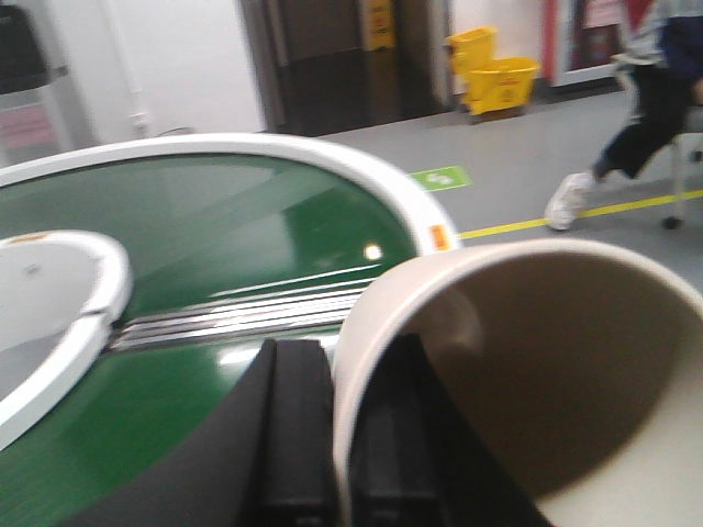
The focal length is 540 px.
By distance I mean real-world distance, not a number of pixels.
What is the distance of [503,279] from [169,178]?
51.67 inches

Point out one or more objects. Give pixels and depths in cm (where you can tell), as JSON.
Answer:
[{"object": "seated person", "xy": [647, 98]}, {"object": "cream cup", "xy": [527, 373], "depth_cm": 16.2}]

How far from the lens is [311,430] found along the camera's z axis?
85 millimetres

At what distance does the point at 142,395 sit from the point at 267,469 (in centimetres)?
69.3

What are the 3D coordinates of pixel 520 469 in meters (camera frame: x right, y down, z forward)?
(0.048, 0.062, 0.148)

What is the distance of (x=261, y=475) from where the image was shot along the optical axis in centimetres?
7.4

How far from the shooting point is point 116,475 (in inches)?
23.48

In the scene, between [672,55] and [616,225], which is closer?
[672,55]

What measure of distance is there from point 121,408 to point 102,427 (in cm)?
3.0

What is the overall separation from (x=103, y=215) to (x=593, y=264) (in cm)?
125.7

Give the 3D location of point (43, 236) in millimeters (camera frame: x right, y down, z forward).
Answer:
(-597, -7, 1086)

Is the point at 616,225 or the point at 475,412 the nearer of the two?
the point at 475,412

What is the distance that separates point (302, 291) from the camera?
0.855 metres

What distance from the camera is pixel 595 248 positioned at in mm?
113

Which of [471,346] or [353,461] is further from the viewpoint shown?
[471,346]

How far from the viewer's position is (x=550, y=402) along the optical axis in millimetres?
151

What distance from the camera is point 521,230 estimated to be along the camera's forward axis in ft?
8.050

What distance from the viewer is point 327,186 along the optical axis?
1186 mm
